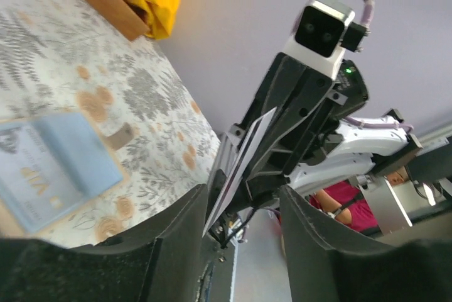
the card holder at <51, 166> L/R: left
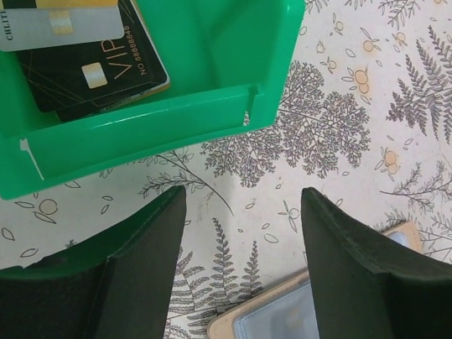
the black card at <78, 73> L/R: left
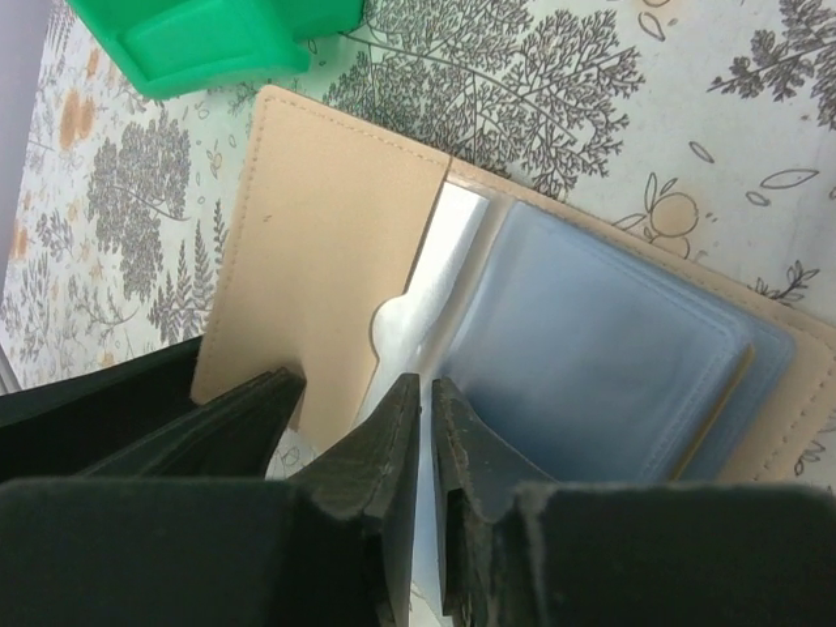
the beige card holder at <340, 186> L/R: left
